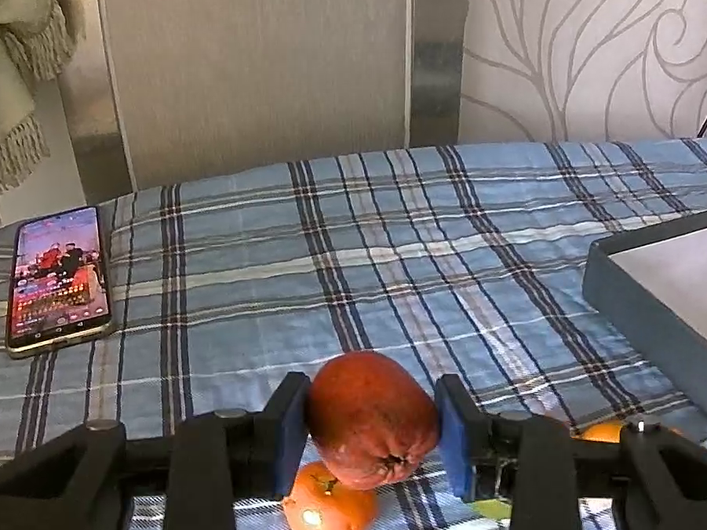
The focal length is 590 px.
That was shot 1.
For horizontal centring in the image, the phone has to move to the right.
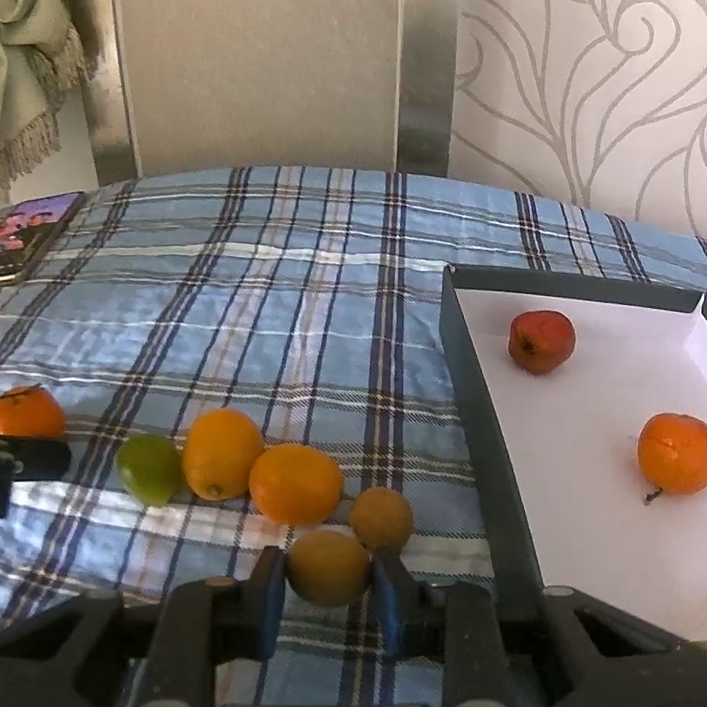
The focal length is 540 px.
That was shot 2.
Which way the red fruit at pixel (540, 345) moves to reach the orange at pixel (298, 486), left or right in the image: left.
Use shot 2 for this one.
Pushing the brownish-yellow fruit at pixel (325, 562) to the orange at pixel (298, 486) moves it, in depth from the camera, farther
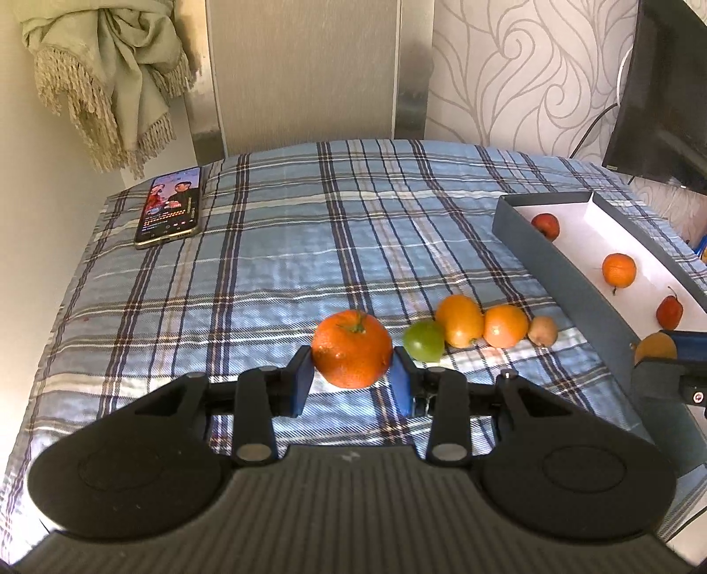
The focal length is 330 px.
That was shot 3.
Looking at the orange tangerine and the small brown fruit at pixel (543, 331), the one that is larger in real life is the orange tangerine.
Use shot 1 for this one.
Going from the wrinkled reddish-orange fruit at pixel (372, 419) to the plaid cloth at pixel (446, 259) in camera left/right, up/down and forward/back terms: 5.1 centimetres right, 3.3 centimetres up and 27.8 centimetres forward.
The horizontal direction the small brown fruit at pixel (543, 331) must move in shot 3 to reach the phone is left.
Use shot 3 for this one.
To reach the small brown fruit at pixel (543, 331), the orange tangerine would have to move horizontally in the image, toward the right.
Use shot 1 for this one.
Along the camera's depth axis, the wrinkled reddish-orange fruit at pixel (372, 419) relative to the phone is closer.
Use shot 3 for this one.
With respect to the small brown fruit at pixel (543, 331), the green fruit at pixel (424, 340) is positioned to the left in the frame.
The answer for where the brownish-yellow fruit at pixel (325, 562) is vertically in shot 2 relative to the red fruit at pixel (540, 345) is down.
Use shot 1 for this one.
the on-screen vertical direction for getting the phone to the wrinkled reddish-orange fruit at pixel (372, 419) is down
